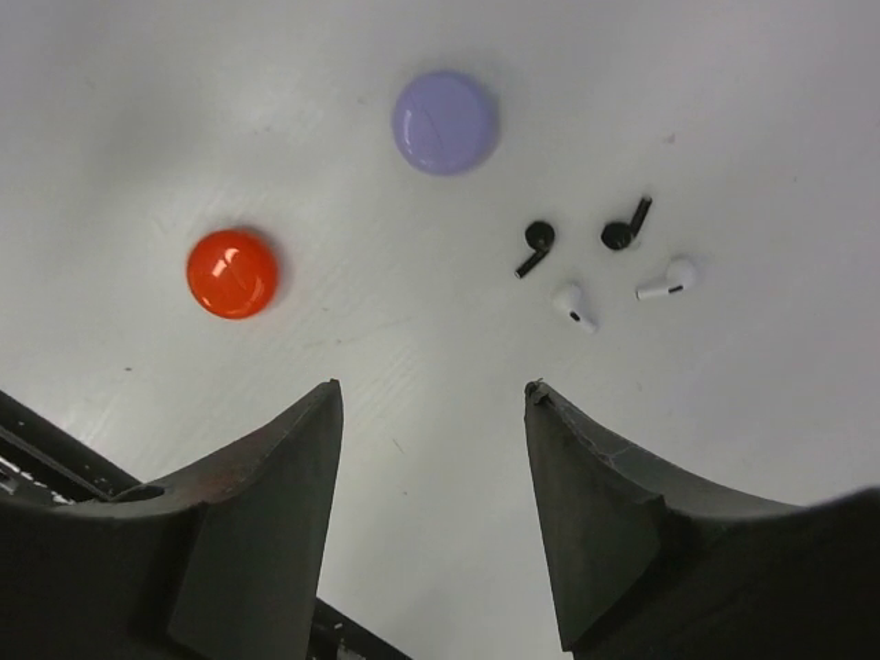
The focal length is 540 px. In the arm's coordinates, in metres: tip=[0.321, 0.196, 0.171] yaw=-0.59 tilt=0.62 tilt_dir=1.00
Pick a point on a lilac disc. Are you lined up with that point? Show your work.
Lilac disc: at (444, 120)
Spot straight below the gripper: (439, 287)
Offset right in the image ≈ 0.003 m
Offset up in the image ≈ 0.085 m
Image right, in the arm's axes = (cos(yaw), sin(yaw)) = (cos(-0.59), sin(-0.59)) = (0.831, -0.556)
Image up, in the arm's axes = (-sin(yaw), cos(yaw)) = (0.556, 0.831)
Move = offset right × image right + offset up × image up = 0.003 × (0.831, -0.556) + 0.085 × (0.556, 0.831) = (0.050, 0.069) m
New position = tip + move = (0.321, 0.196) + (0.050, 0.069) = (0.371, 0.265) m
Length of the move = √(0.050² + 0.069²) = 0.085 m
Lined up (within 0.02 m)? 0.085 ≥ 0.02, so no
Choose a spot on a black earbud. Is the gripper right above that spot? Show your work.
Black earbud: at (619, 234)
Spot straight below the gripper: (439, 287)
Offset right in the image ≈ 0.095 m
Offset up in the image ≈ 0.030 m
Image right, in the arm's axes = (cos(yaw), sin(yaw)) = (cos(-0.59), sin(-0.59)) = (0.831, -0.556)
Image up, in the arm's axes = (-sin(yaw), cos(yaw)) = (0.556, 0.831)
Move = offset right × image right + offset up × image up = 0.095 × (0.831, -0.556) + 0.030 × (0.556, 0.831) = (0.096, -0.028) m
New position = tip + move = (0.321, 0.196) + (0.096, -0.028) = (0.417, 0.168) m
Length of the move = √(0.096² + (-0.028)²) = 0.100 m
Lined up (within 0.02 m)? 0.100 ≥ 0.02, so no
